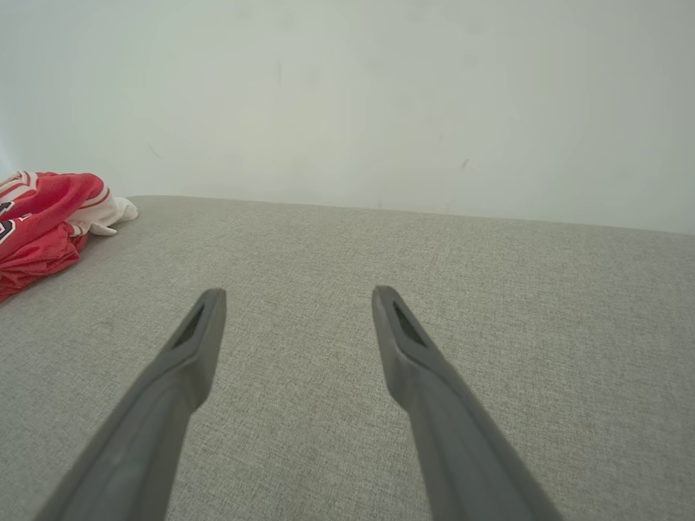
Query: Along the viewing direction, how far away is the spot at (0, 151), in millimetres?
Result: Its depth is about 903 millimetres.
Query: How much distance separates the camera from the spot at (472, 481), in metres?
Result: Looks like 0.059 metres.
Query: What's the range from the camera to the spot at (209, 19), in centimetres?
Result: 55.5 centimetres, roughly.
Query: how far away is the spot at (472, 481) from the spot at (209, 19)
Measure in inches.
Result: roughly 26.6 inches
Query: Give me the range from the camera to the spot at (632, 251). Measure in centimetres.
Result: The spot at (632, 251) sits about 30.0 centimetres away.
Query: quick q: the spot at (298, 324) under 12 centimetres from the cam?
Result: nope
